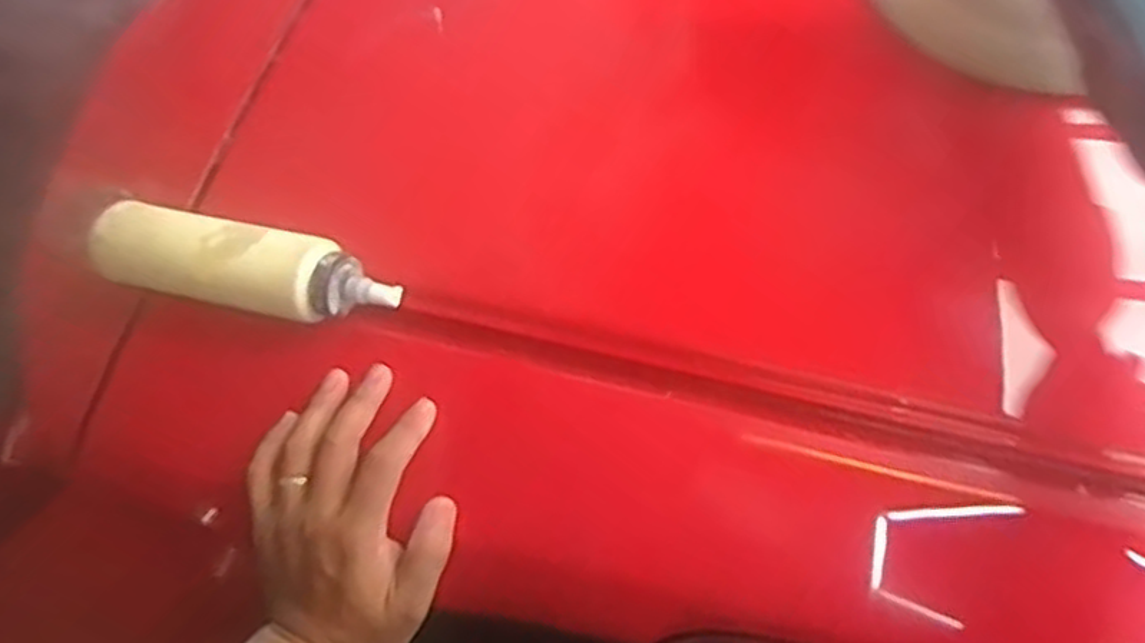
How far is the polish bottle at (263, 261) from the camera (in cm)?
55.1
